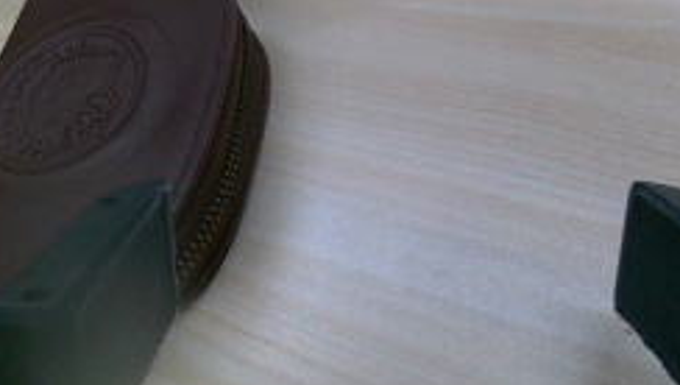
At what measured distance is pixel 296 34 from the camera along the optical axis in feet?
0.612

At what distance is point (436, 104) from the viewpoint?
0.162m

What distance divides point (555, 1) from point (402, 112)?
53 millimetres

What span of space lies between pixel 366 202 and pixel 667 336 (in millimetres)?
81

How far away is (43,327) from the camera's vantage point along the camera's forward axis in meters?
0.063

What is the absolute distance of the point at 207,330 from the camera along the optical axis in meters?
0.151

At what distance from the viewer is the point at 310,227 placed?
0.156 m

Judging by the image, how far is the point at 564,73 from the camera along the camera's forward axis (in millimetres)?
155

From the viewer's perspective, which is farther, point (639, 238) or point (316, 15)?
point (316, 15)

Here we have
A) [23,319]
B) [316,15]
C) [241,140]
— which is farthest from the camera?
[316,15]

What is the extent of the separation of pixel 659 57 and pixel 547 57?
0.026m

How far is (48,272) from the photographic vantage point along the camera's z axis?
2.75 inches

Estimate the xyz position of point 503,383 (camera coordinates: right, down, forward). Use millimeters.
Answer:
(34, 40, 127)

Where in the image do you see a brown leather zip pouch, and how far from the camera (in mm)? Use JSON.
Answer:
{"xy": [101, 121], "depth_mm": 154}

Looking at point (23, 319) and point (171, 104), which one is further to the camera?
point (171, 104)

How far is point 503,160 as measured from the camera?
14.9cm

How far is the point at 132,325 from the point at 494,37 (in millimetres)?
125

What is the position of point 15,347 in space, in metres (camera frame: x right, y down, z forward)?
(-0.034, 0.016, 0.064)
